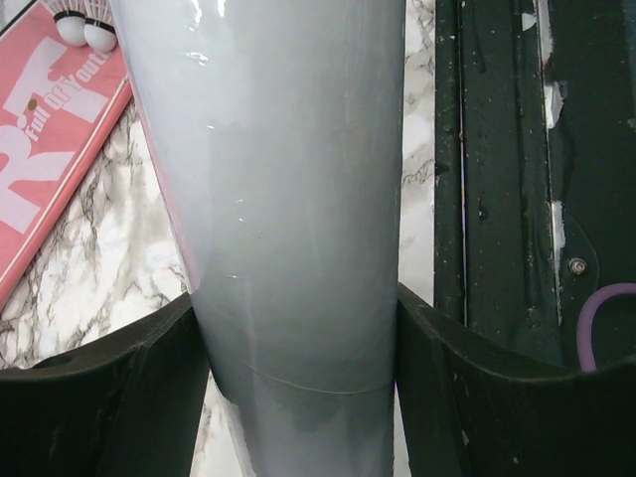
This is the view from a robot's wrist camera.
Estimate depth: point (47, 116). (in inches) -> 14.1 in, roughly.
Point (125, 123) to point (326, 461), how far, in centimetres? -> They're about 35.5 cm apart.
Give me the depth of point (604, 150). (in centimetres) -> It's about 28.9 cm away.
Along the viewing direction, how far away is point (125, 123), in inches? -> That's 14.2 in.
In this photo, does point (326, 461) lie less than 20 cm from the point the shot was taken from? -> yes
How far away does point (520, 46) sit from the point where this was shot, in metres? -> Its depth is about 0.316 m.
